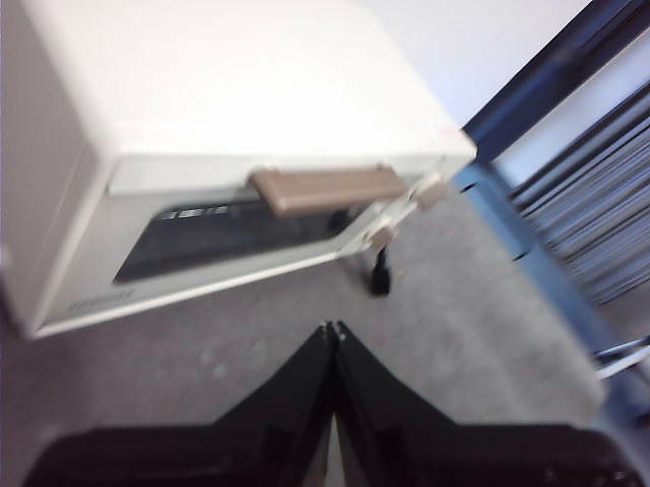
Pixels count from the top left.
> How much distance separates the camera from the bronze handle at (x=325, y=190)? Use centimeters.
28
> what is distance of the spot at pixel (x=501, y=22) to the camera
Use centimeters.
121
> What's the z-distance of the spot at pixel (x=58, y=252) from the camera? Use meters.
0.23
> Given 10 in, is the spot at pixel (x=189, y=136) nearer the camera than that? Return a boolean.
true
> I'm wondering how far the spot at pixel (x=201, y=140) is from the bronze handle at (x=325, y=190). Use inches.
3
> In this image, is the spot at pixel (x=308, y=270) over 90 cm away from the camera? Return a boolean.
false
